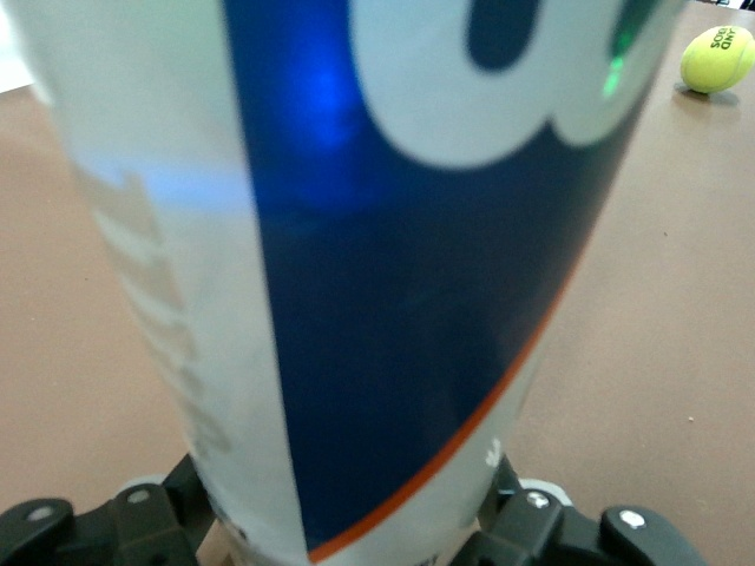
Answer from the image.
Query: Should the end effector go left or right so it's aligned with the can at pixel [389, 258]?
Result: right
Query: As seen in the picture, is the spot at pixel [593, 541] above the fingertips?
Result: no
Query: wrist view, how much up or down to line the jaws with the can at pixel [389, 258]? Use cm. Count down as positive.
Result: -7.4
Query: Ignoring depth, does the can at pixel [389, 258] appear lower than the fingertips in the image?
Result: no
